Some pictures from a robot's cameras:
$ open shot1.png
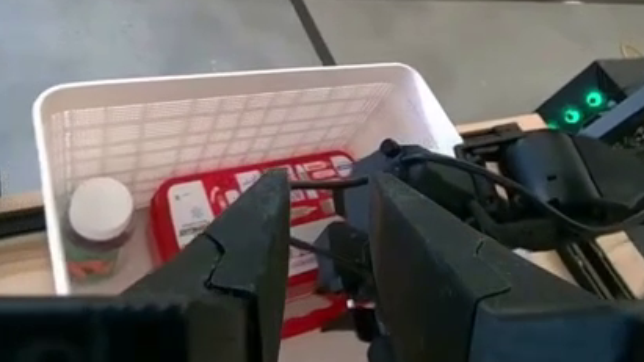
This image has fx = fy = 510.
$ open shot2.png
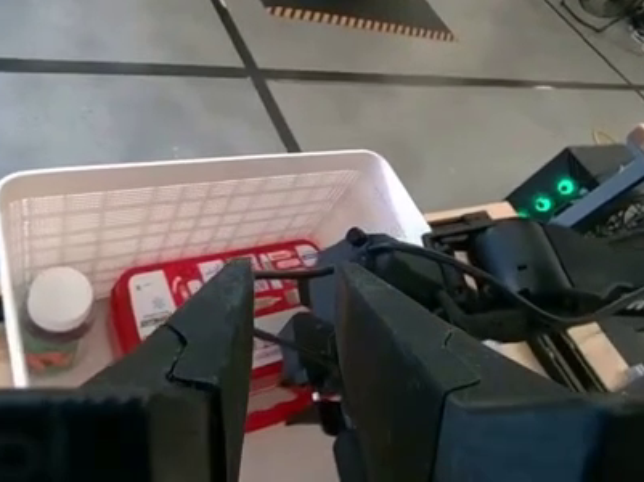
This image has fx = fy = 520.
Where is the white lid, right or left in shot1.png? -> left
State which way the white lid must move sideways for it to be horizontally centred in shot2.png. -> right
